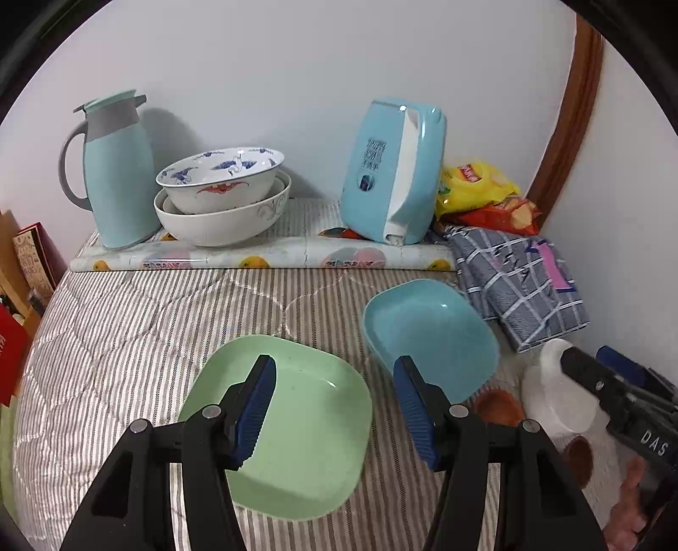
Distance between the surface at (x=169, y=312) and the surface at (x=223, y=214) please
around 12.7 centimetres

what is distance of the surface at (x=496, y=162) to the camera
around 43.2 centimetres

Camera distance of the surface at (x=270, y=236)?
around 35.9 centimetres

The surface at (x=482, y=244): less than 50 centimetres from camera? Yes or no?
yes

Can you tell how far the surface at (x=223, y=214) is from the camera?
around 25.0 centimetres

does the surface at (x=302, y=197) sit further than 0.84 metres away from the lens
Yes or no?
no

